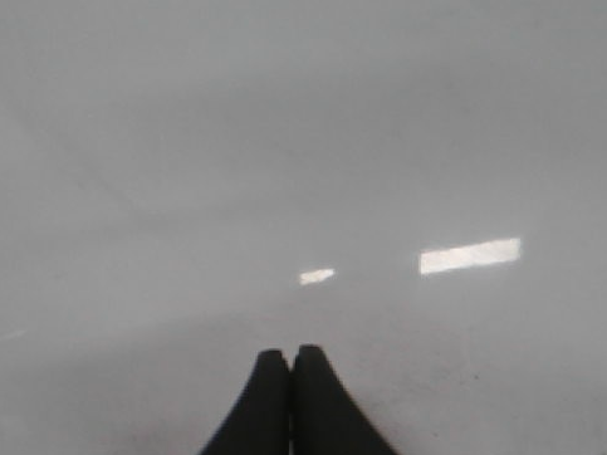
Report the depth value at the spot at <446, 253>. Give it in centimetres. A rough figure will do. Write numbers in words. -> sixteen centimetres
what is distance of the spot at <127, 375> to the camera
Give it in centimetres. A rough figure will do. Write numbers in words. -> seventeen centimetres
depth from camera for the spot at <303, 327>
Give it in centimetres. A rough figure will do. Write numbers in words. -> seventeen centimetres
